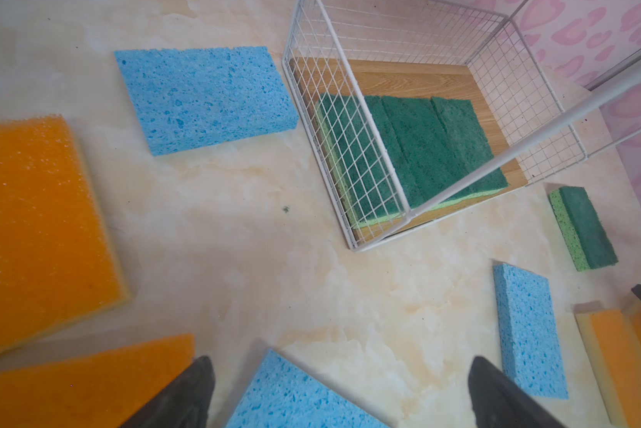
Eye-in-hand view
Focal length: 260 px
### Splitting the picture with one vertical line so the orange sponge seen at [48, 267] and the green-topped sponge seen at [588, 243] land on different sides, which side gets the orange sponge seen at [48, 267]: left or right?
Left

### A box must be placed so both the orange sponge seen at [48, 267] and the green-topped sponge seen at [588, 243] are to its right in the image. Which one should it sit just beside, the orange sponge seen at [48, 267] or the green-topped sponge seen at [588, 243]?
The orange sponge

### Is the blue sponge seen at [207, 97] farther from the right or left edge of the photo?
Right

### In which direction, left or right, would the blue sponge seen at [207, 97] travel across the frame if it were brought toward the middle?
Right

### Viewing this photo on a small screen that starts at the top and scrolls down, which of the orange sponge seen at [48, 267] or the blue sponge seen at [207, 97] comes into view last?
The orange sponge

